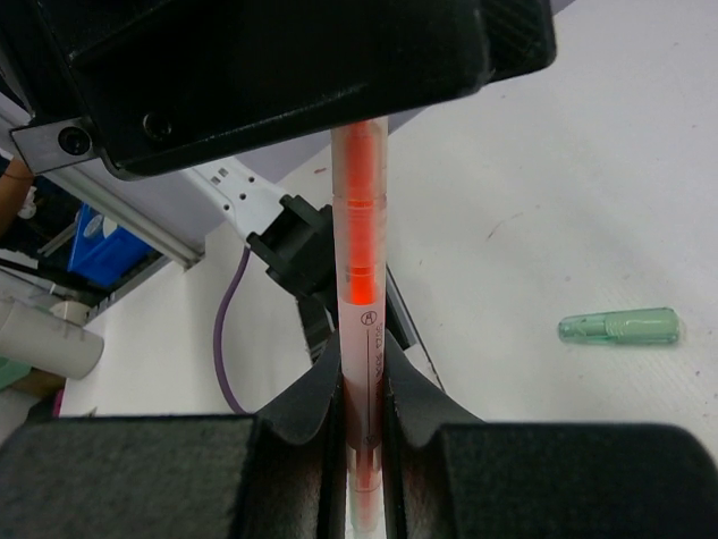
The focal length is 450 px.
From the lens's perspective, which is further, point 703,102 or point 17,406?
point 17,406

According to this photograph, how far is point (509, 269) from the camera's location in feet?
1.423

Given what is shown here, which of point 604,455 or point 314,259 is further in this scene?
point 314,259

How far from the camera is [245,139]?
0.075 m

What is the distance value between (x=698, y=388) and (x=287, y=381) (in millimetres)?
381

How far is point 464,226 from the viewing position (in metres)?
0.492

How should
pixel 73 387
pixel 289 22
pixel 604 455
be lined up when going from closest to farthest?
1. pixel 604 455
2. pixel 289 22
3. pixel 73 387

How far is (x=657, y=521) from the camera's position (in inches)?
1.14

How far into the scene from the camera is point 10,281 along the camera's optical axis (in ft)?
7.597

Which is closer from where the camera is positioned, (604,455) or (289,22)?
(604,455)

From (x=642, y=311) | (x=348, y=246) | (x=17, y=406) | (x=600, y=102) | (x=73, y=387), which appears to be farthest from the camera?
(x=17, y=406)

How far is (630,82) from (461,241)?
250mm

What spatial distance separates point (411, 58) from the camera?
0.050 m

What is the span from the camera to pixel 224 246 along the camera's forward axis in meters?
0.714

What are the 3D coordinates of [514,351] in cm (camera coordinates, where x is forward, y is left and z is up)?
(38.9, -13.7, -7.2)

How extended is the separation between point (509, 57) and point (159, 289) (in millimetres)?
797

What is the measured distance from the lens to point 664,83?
0.449m

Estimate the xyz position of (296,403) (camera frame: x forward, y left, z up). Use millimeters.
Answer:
(86, 12, -26)

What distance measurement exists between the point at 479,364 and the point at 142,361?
1.726 feet

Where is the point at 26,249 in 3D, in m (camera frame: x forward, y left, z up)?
(1.294, 0.959, 0.059)

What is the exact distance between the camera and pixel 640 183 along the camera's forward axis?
1.334 ft

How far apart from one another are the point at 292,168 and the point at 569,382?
52.6cm

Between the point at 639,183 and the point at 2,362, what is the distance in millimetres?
2466
